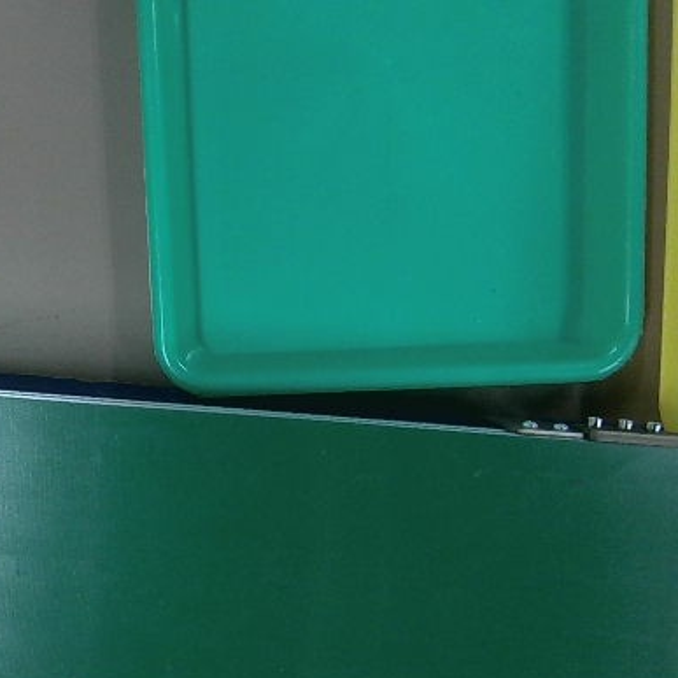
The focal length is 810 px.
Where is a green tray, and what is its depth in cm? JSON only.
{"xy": [398, 191], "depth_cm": 43.1}
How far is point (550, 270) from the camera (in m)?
0.437
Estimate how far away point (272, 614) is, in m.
0.396
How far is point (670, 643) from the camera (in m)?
0.398
